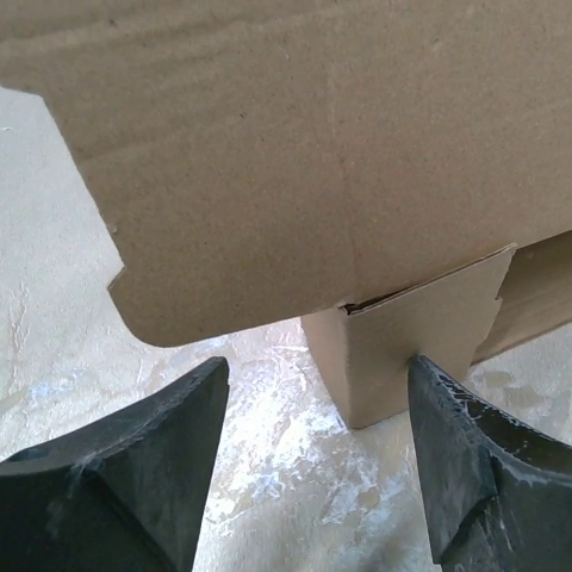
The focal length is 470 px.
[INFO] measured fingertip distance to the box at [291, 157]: 79 millimetres
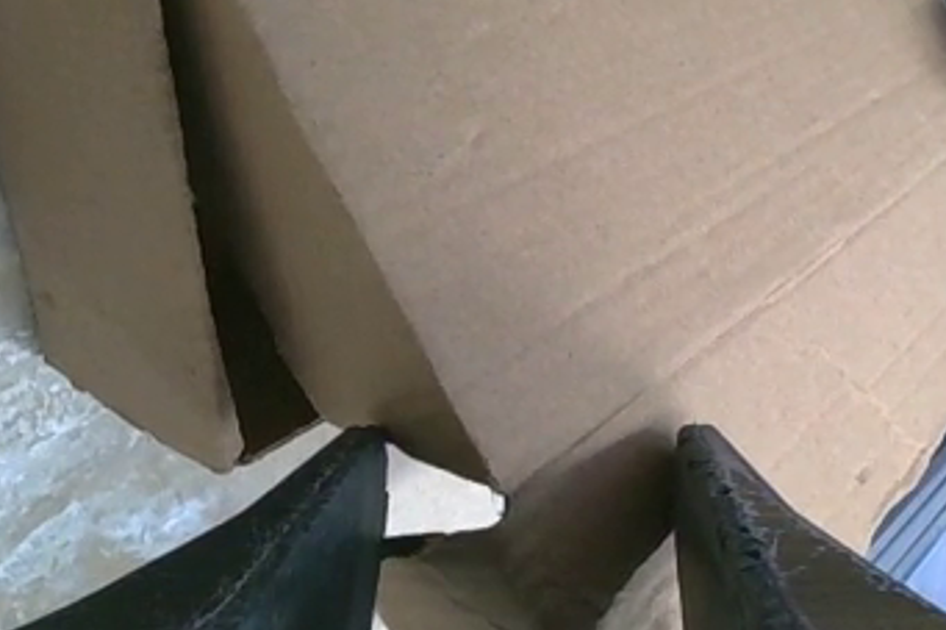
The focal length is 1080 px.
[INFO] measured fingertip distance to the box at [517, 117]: 45 millimetres
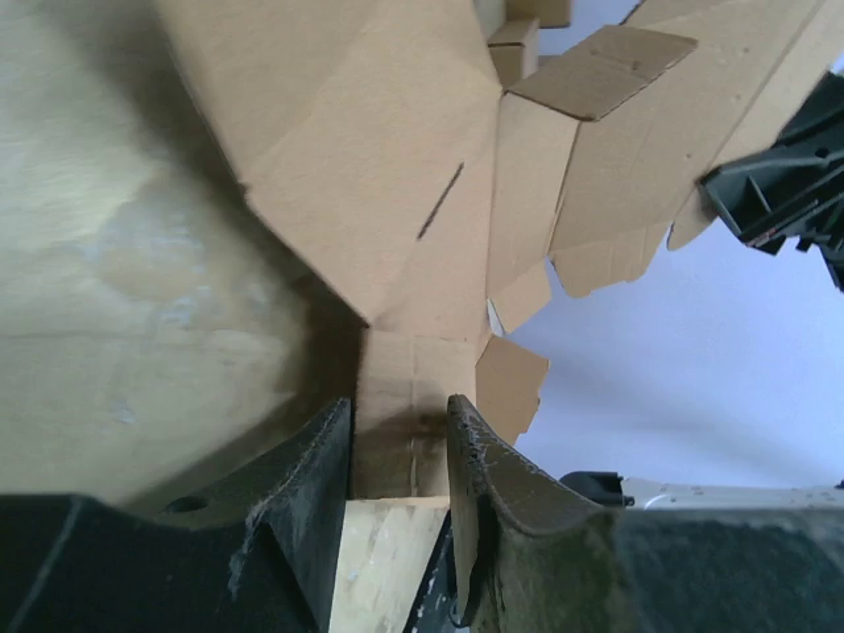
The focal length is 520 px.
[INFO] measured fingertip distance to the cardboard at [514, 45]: 360 millimetres
